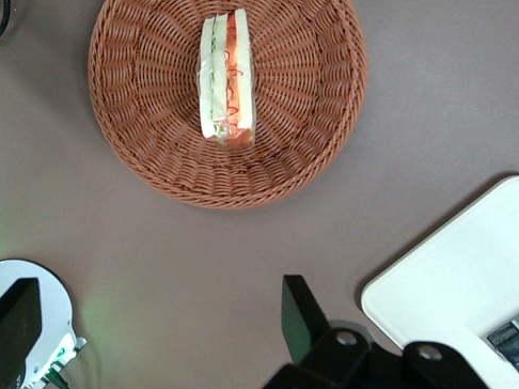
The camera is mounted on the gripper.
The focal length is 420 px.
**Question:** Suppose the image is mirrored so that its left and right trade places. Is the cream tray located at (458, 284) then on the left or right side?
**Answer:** left

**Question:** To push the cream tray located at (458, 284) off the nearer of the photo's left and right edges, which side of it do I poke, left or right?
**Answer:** left

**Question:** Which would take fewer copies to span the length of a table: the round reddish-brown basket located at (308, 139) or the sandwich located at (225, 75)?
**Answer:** the round reddish-brown basket

